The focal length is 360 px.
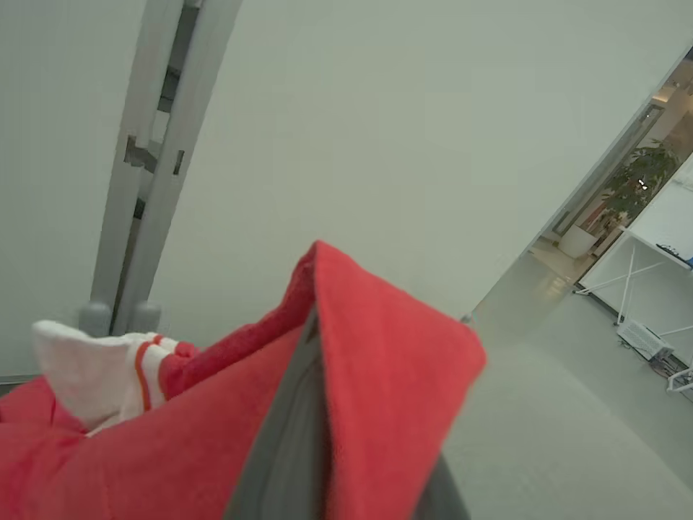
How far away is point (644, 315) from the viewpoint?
2779 millimetres

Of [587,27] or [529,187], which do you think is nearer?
[587,27]

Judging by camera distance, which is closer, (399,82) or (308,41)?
(308,41)

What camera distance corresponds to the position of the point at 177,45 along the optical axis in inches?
15.32

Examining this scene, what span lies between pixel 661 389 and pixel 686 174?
1596 millimetres

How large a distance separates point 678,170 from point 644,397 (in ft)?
5.859

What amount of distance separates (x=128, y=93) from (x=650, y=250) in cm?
356.7

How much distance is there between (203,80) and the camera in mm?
423

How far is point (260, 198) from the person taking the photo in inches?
21.77

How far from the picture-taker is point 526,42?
0.610m

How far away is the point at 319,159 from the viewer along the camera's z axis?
561 millimetres

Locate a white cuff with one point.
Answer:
[88, 375]

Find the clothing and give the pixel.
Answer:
[391, 375]

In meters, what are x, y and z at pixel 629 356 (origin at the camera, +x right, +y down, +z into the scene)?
(1.962, 0.669, 2.471)

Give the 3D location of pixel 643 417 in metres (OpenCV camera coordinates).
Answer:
(1.554, 0.826, 1.850)

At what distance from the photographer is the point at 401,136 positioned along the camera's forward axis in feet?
1.997

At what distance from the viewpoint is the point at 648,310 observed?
2.761 meters

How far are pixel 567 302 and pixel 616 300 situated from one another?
506 mm

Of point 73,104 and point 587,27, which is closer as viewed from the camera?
point 73,104
